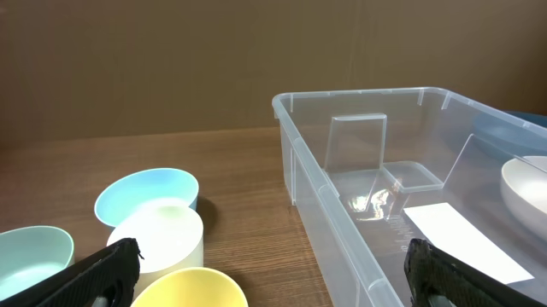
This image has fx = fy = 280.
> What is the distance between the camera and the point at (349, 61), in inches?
About 23.1 inches from the camera.
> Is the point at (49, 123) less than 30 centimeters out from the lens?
No.
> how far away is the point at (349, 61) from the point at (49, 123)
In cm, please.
Approximately 62.0 centimeters.
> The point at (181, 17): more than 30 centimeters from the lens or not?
Yes.
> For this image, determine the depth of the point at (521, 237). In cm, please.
33.4 centimeters from the camera.
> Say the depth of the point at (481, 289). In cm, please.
Roughly 6.2 centimeters from the viewpoint.
